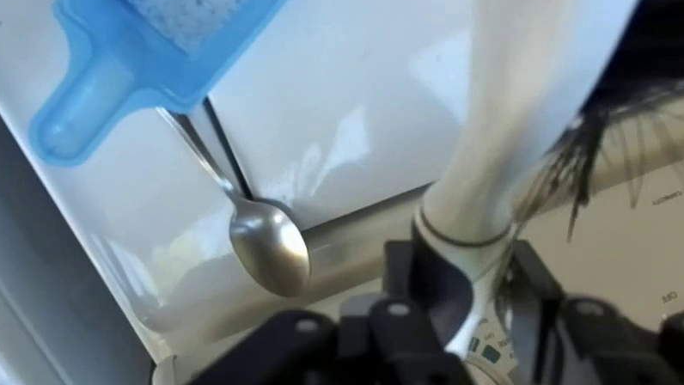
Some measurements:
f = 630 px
Question: Would you say the point at (246,353) or the point at (263,21) is farther from the camera? Tell me briefly.
Answer: The farther one is the point at (263,21).

Question: I need the actual distance from the point at (12,226) to the washer lid at (377,66), not the on-screen one. Tell me briefly.
Answer: The distance is about 23.4 cm.

Question: Please report the distance between the lens and the washer lid at (377,66). Tell me briefly.
Answer: 30.2 cm from the camera.

Question: Give an estimate of the distance between the point at (263,21) and the point at (632,378). Tell me briefly.
Answer: Around 18.6 cm.

